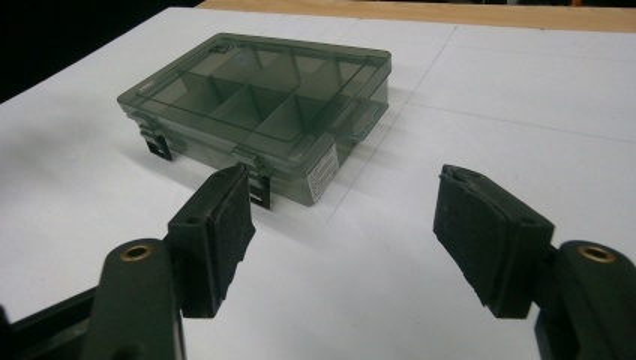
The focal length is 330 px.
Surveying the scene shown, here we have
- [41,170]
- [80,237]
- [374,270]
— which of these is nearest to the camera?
[374,270]

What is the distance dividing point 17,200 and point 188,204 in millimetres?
320

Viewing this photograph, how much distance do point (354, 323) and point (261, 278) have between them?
61 millimetres

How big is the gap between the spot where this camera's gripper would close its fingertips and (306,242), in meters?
0.101

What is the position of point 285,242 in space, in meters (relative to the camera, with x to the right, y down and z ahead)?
(-0.020, 0.040, 0.210)

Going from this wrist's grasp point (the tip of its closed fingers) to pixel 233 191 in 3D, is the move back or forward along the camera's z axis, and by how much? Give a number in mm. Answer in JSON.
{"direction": "back", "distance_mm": 25}

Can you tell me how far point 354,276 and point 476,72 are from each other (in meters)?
0.221

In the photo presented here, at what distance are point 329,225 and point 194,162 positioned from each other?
0.461 ft

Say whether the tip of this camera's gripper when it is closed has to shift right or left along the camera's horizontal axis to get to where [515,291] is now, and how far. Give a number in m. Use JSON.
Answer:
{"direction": "right", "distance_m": 0.036}

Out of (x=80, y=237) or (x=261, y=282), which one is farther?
(x=80, y=237)

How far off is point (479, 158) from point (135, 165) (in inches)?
11.20

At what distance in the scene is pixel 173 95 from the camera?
11.43 inches

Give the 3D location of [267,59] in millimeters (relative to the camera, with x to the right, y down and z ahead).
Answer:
(-48, -117, 315)

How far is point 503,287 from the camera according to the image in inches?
2.94

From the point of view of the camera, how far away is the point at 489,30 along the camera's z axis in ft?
1.098

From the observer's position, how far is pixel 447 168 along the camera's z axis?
10.1 cm

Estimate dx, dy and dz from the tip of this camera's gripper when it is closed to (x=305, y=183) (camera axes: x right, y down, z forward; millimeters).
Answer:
(-17, -4, 95)

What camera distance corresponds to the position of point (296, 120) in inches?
9.20

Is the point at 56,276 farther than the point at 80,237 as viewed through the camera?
No

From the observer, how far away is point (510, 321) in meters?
0.155

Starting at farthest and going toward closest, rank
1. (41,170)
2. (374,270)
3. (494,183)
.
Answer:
1. (41,170)
2. (374,270)
3. (494,183)

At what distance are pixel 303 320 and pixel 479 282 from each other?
11.5 centimetres

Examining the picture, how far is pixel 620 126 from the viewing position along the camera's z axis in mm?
220

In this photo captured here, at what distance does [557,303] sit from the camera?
2.51 inches

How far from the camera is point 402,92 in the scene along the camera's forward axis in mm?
292

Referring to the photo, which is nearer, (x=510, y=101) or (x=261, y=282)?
(x=261, y=282)

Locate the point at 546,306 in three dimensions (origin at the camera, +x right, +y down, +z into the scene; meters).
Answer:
(0.047, 0.026, 0.067)
